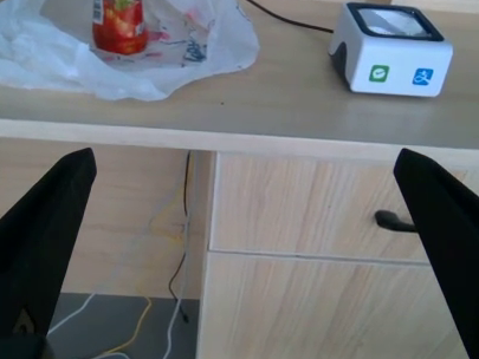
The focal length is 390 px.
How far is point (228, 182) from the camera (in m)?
0.357
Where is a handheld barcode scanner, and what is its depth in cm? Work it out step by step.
Pixel: (392, 51)
Opposite edges: (330, 45), (452, 54)
Span in pixels = sqrt((452 - 330)**2 + (54 - 45)**2) = 122 px
Physical span ~ 12.5 cm
Distance = focal length * physical span / span in pixels = 390 * 12.5 / 122 = 40.0 cm
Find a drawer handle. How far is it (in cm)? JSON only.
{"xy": [387, 217], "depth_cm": 37.2}
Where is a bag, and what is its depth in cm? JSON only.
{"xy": [34, 56], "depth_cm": 30.7}
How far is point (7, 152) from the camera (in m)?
0.904
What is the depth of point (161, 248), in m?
1.084
